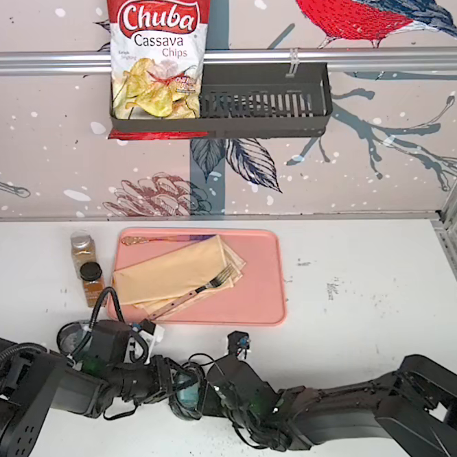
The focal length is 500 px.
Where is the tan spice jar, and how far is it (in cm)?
(82, 247), 104.6 cm
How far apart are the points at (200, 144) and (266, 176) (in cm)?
18.8
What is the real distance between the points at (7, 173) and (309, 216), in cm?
74.3
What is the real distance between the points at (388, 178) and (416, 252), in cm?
18.9
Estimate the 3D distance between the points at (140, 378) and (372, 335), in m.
0.496
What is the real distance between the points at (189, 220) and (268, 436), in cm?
67.9
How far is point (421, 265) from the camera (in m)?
1.141
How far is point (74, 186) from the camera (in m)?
1.198
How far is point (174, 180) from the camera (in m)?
1.199
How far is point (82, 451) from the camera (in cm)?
87.8
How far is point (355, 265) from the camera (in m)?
1.136
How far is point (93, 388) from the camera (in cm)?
71.6
